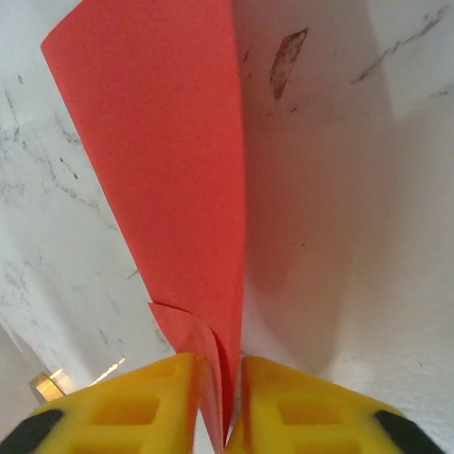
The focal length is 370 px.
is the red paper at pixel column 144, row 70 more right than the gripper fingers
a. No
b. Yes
a.
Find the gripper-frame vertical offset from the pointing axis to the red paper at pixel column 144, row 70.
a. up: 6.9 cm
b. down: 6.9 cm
a.
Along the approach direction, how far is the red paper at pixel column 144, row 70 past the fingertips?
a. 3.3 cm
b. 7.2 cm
a.
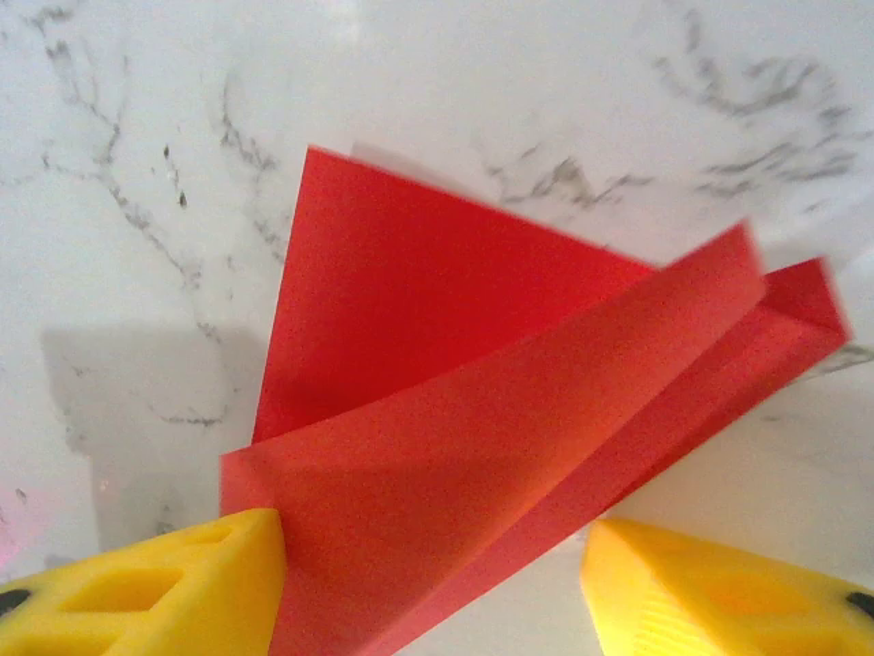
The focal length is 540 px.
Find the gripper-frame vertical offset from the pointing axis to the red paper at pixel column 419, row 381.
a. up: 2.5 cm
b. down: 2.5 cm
a.
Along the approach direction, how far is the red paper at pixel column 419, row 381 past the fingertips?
1.2 cm.
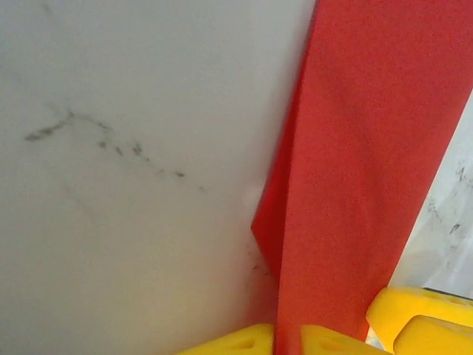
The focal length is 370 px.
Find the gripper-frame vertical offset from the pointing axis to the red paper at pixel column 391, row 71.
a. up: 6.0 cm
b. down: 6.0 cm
a.
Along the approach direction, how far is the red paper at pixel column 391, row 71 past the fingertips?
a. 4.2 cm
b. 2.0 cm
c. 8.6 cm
a.
